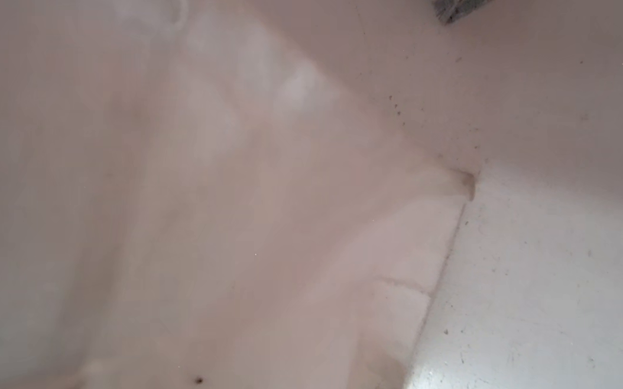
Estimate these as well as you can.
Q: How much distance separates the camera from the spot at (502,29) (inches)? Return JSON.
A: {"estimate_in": 9.2}
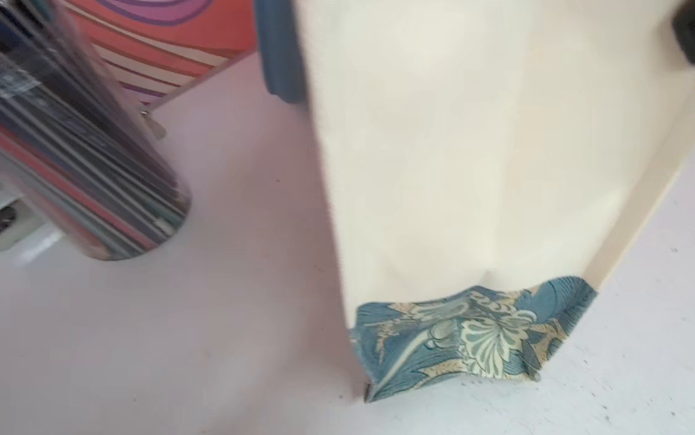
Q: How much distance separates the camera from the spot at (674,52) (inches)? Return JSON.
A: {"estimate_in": 3.8}
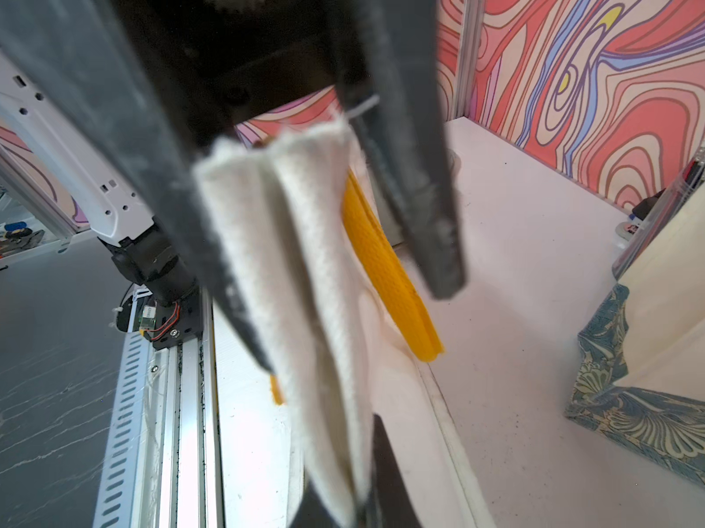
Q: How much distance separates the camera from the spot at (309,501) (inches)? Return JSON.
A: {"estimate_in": 2.6}
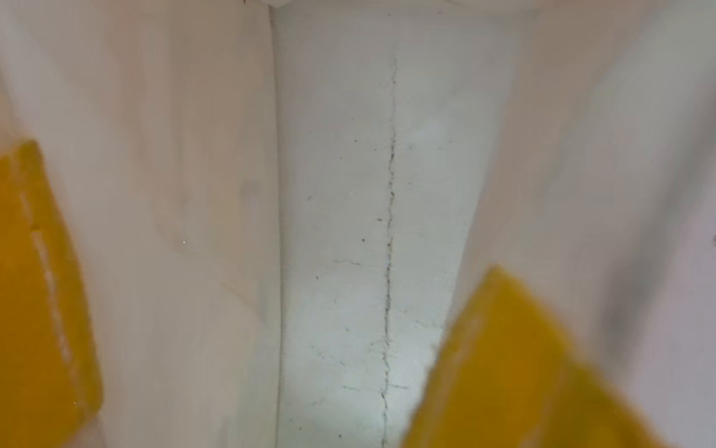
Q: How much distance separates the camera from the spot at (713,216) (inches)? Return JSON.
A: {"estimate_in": 10.6}
